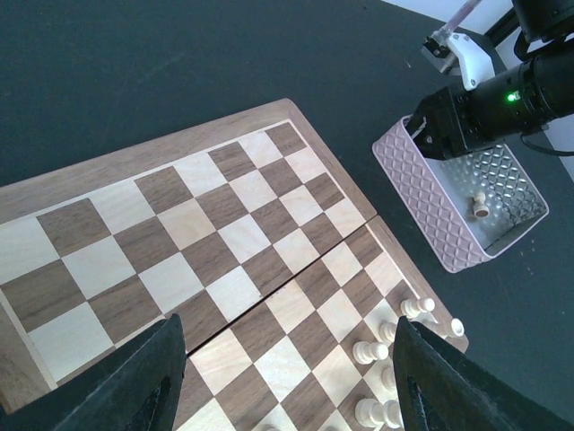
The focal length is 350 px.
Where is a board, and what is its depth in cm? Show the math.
Position in the image: (190, 222)
Opposite edges: (135, 146), (201, 344)
Size in pixels = sqrt((201 - 135)^2 + (344 - 146)^2) = 209 px
Real size: about 14.5 cm
Distance = focal length * real size / size in pixels = 350 * 14.5 / 209 = 24.3 cm
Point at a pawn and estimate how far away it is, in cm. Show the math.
Position in the image: (411, 307)
Opposite edges: (401, 309), (434, 307)
Size in pixels = sqrt((434 - 401)^2 + (309 - 307)^2) = 33 px
Real size: about 2.7 cm
Distance = focal length * real size / size in pixels = 350 * 2.7 / 33 = 28.6 cm
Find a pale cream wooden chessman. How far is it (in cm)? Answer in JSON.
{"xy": [373, 413], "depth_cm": 22.9}
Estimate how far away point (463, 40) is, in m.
0.34
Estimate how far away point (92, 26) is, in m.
0.31
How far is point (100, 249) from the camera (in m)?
0.21
